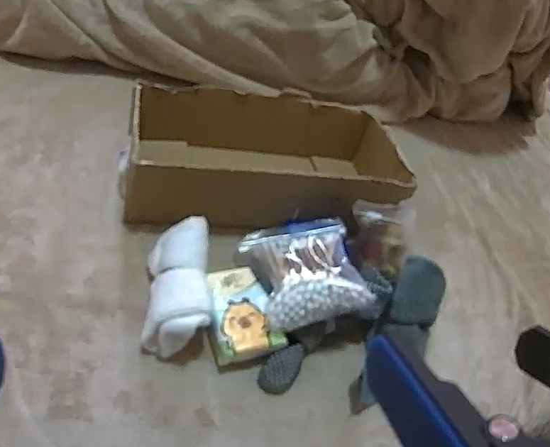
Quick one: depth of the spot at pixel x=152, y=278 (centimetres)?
Roughly 31.4 cm.
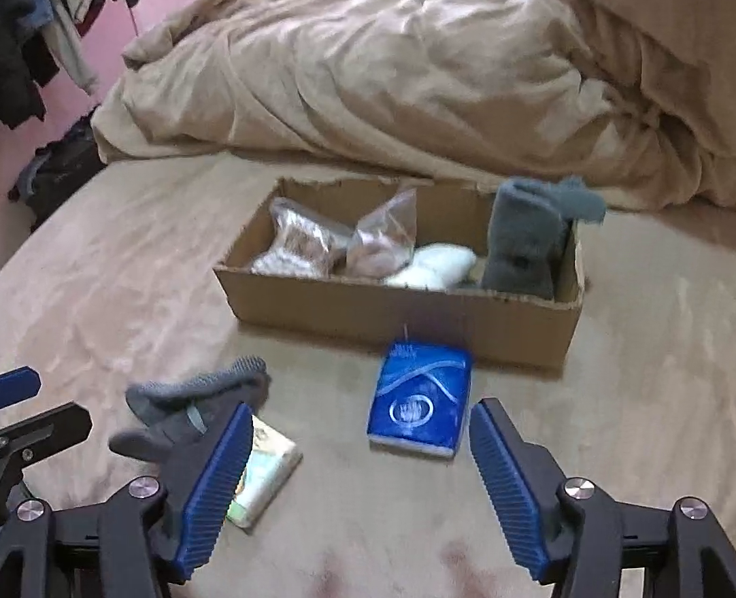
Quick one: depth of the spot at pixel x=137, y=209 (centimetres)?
Roughly 50.9 cm.
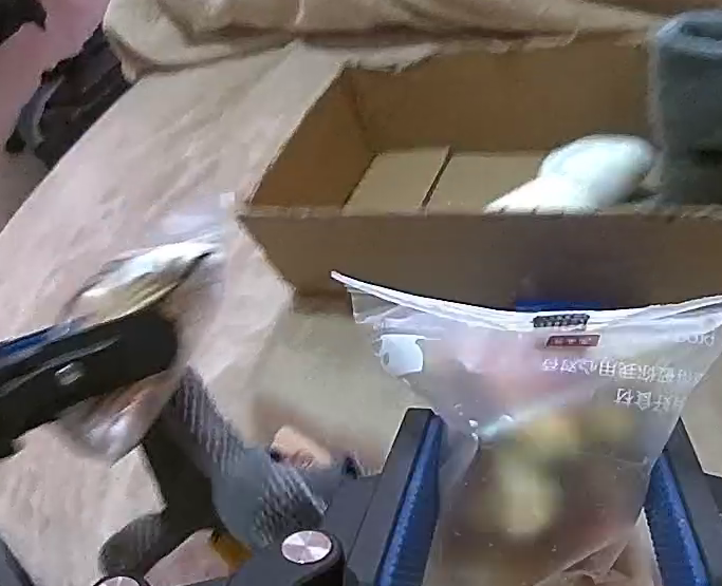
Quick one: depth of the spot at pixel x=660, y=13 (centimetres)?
Roughly 36.2 cm.
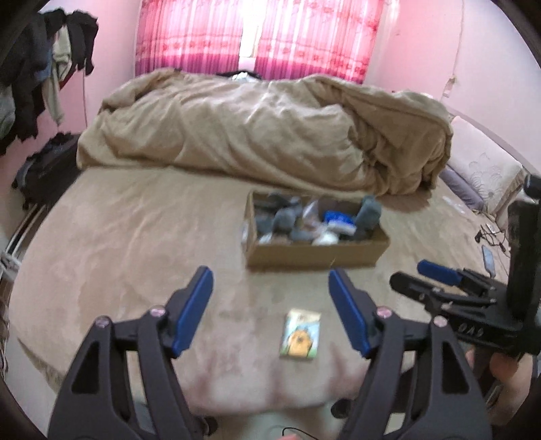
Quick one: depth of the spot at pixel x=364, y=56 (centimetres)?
Roughly 202.3 cm.
